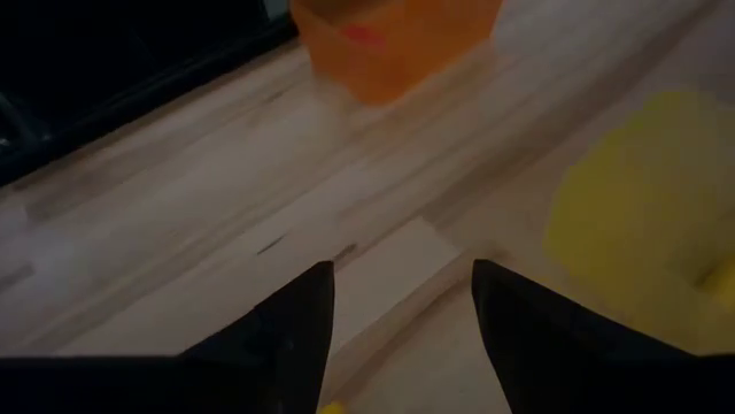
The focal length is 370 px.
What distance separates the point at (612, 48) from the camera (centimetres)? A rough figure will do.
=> It's roughly 37 cm from the lens.
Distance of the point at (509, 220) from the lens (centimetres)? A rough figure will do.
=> That's 28 cm.
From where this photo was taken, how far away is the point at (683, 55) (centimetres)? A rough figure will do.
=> I'd estimate 36 cm.
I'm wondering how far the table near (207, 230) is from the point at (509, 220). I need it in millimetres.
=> I'd say 230 mm.
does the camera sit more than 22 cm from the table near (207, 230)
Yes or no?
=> yes
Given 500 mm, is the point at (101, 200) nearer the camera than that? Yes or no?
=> yes
